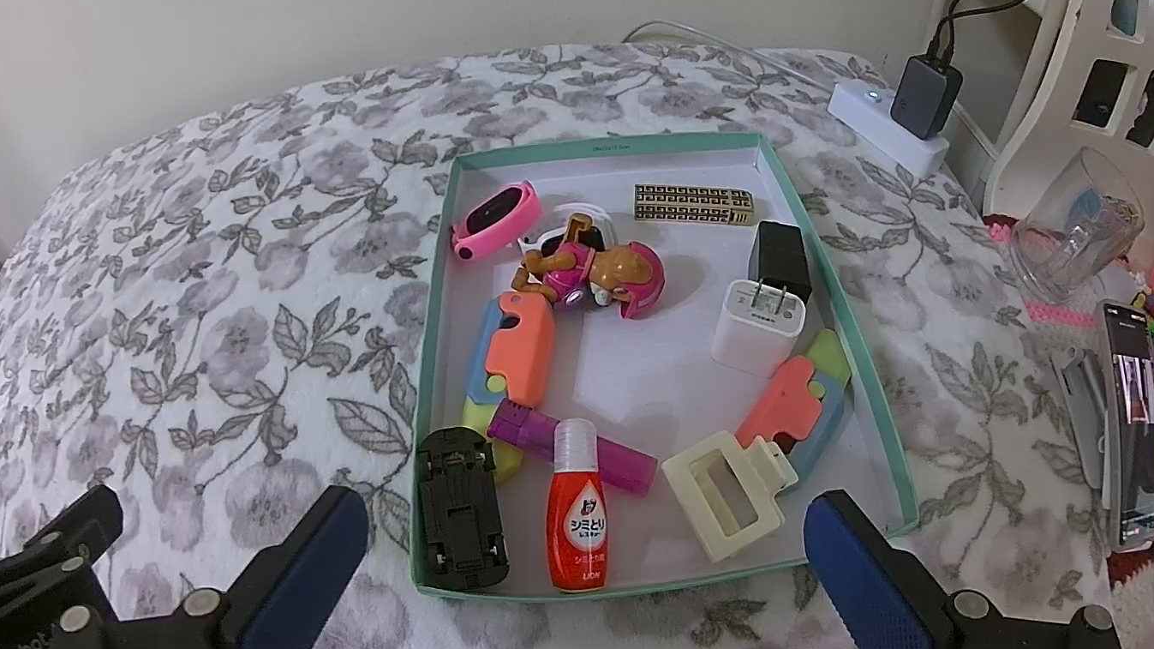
If the red bottle @ (579, 531) were nudged slightly to the right in the image, would the gap between it and the plugged adapter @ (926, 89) in the photo shrink?
=> yes
A cursor meant for the red bottle @ (579, 531) was placed on the plugged adapter by mistake. Which direction, as seen in this photo, corrects it: right or left?
=> left
Towing the red bottle @ (579, 531) and the plugged adapter away from the lens together, is the red bottle @ (579, 531) the trailing one?
=> yes
